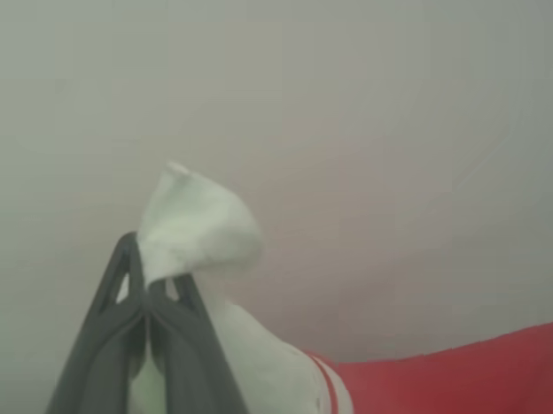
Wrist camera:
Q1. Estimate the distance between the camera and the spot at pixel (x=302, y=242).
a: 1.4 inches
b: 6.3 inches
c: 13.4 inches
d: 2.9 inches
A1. c

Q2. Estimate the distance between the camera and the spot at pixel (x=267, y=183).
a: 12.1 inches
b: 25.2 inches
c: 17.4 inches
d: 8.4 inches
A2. a

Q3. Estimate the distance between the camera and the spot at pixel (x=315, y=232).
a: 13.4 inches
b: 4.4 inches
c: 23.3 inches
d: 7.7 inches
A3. a

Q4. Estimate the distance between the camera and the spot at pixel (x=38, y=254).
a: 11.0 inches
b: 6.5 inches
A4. a

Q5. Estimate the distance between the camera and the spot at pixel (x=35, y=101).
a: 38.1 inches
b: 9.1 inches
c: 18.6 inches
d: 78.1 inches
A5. b

